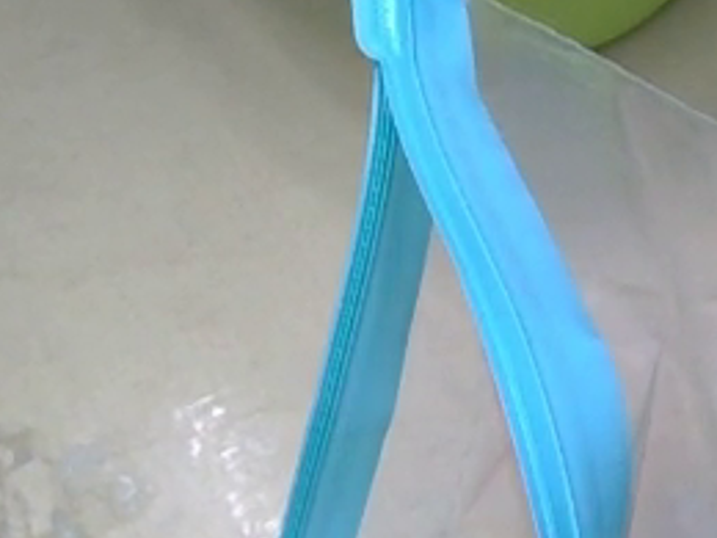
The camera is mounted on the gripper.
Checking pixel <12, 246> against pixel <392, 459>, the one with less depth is pixel <392, 459>.
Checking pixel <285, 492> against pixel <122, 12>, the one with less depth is pixel <285, 492>.
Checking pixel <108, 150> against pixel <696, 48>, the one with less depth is pixel <696, 48>.
